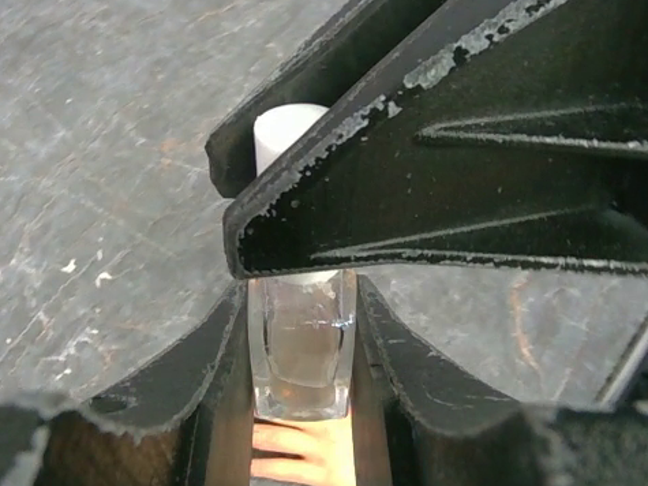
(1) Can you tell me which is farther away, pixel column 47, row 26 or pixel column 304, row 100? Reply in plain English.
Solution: My answer is pixel column 47, row 26.
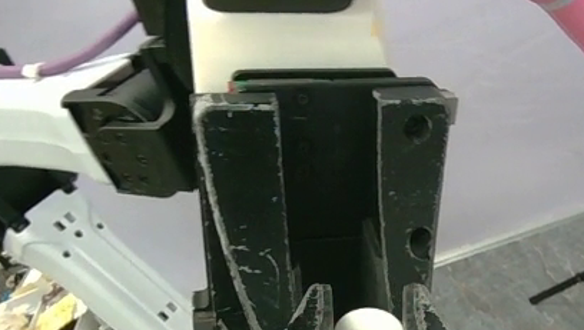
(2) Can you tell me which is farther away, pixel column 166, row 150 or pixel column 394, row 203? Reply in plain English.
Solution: My answer is pixel column 166, row 150.
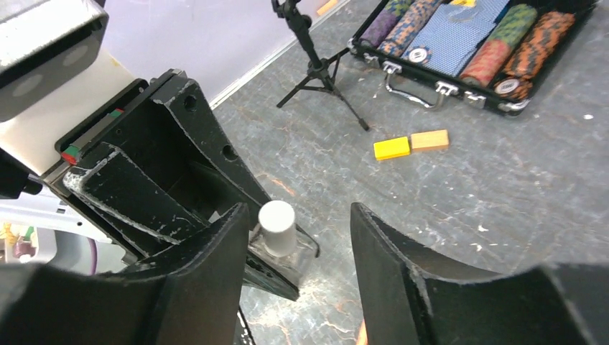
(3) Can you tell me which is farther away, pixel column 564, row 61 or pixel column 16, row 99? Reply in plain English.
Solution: My answer is pixel column 564, row 61.
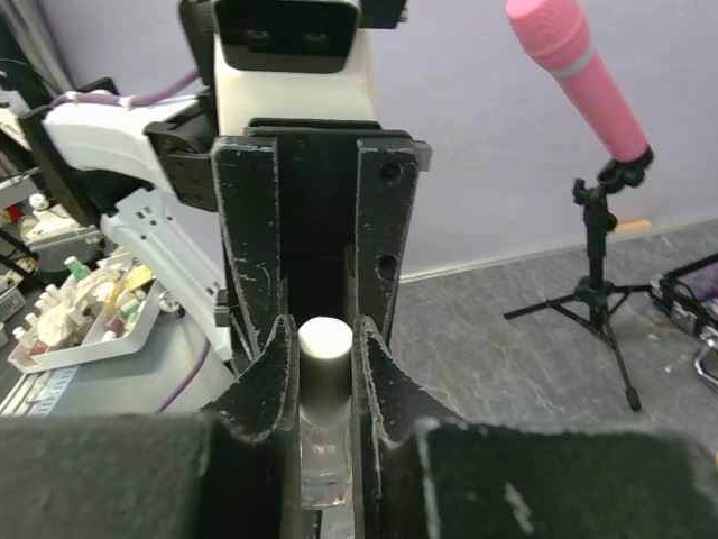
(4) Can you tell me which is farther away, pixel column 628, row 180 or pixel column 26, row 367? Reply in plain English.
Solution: My answer is pixel column 26, row 367.
